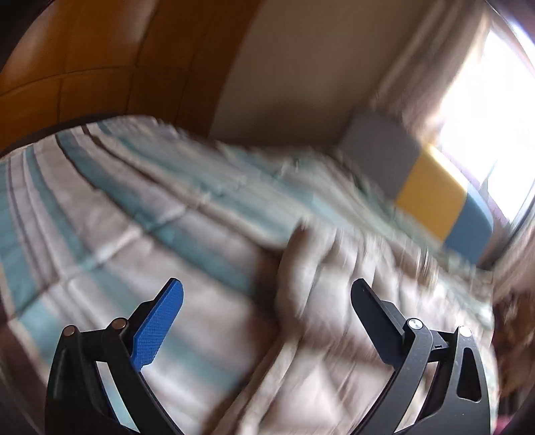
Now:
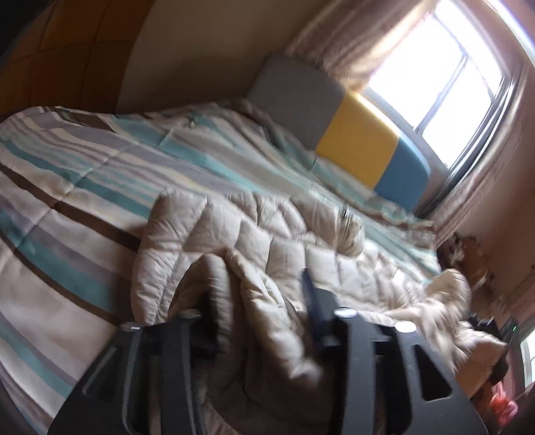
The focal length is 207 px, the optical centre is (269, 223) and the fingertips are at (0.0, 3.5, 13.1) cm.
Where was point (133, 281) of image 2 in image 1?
[281, 285]
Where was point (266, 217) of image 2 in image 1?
[370, 252]
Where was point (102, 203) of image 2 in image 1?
[241, 219]
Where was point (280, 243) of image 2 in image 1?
[380, 275]
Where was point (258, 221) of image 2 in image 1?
[364, 255]
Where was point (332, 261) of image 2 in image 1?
[415, 292]
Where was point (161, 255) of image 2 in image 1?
[305, 269]
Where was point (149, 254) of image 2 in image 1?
[295, 267]
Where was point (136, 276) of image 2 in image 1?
[285, 282]
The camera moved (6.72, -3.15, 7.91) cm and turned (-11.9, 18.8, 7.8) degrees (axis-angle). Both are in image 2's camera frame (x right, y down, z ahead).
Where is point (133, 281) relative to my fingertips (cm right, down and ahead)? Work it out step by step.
In image 1: (281, 285)
Lens distortion: too large to triangulate
Depth by eye ~ 14.1 cm
Right of the camera ~ -11.4 cm
Down from the camera ~ 4.9 cm
Offset = (right, down, depth) - fingertips = (-11.4, 4.9, 14.1) - (0.0, 3.5, 13.1) = (-11.4, 1.4, 1.0) cm
Would closing now pinch that exact spot? no
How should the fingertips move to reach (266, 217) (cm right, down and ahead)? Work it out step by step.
In image 1: (370, 252)
Lens distortion: too large to triangulate
Depth by eye ~ 29.5 cm
Right of the camera = (x - centre x) * depth / focal length = (266 - 269) * 29.5 / 207 = -0.4 cm
Down from the camera = (y - centre y) * depth / focal length = (217 - 223) * 29.5 / 207 = -0.9 cm
Offset = (right, down, depth) - fingertips = (-0.4, -0.9, 29.5) - (0.0, 3.5, 13.1) = (-0.4, -4.4, 16.4) cm
Would closing now pinch that exact spot? no
